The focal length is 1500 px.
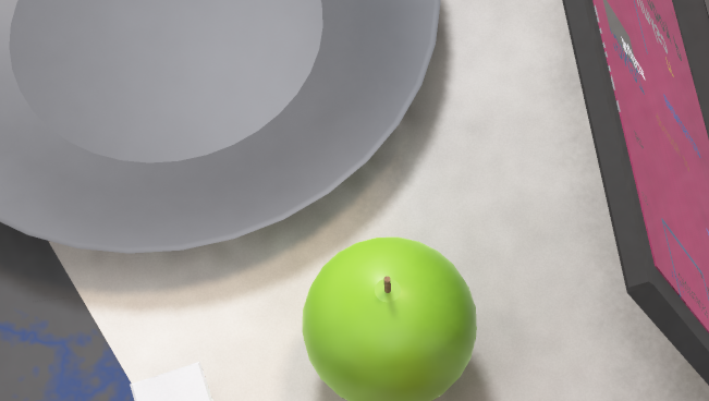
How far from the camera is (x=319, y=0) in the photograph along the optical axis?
71.3 cm

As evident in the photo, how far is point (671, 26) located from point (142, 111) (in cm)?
24.0

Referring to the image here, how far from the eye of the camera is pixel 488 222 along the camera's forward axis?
0.658 m

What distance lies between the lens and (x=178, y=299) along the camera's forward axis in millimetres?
647

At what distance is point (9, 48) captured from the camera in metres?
0.707

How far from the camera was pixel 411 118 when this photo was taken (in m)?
0.685

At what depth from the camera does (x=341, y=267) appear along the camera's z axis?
586mm

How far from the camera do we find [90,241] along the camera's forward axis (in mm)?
636

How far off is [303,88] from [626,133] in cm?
25.0

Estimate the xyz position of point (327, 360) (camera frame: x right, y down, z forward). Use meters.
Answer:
(-0.011, 0.062, 0.581)

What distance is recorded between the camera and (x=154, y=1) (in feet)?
2.352

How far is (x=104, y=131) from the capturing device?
2.243ft

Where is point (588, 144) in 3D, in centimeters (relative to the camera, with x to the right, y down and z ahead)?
(10.5, -2.5, 67.5)

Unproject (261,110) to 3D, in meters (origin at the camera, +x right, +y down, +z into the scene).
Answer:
(-0.042, -0.041, 0.685)
